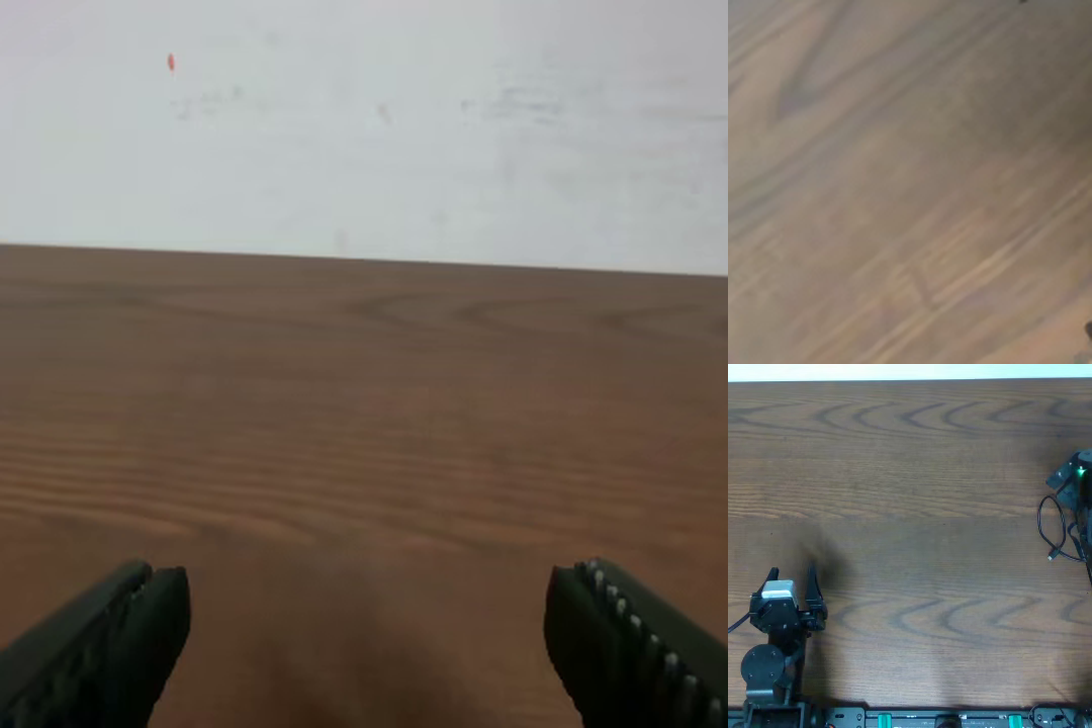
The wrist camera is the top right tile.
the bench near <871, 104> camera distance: 16.6 inches.
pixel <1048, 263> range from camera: 13.3 inches.
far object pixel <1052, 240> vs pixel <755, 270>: Pixel <755, 270>.
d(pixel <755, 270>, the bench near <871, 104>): 4.3 inches.
